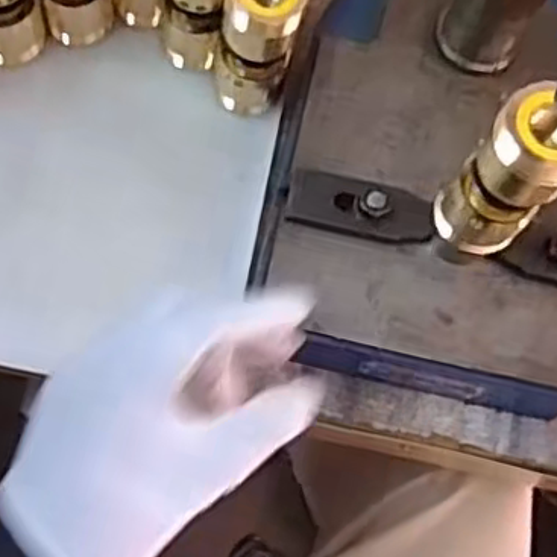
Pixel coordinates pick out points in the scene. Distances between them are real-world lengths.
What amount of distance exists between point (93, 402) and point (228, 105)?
0.827 feet

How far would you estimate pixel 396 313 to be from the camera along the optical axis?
0.446 metres

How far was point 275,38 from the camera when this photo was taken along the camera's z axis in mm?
465

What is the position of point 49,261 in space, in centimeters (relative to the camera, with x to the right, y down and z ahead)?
(-12.6, -0.9, 47.5)

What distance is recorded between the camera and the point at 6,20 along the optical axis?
1.618ft

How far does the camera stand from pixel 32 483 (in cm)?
33.4

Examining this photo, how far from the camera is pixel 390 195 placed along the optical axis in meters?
0.468

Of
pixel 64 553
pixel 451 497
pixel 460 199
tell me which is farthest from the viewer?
pixel 451 497

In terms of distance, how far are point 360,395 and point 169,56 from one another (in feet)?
0.771

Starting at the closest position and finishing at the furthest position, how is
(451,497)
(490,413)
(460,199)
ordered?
1. (460,199)
2. (490,413)
3. (451,497)

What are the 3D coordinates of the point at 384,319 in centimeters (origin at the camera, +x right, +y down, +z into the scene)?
(5.2, 2.1, 44.4)

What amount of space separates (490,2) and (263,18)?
115 millimetres

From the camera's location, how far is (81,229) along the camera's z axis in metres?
0.486

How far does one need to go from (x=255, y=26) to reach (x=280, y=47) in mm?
17

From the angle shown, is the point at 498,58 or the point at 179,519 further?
the point at 498,58

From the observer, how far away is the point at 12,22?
494 mm

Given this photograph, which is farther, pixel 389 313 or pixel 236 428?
pixel 389 313

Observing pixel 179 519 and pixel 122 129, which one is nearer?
pixel 179 519

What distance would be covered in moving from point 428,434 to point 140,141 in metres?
0.232

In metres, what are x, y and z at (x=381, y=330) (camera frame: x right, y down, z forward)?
(0.051, 0.026, 0.441)

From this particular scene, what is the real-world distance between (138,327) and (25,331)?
0.472 feet

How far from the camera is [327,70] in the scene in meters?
0.491

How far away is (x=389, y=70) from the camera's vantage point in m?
0.496
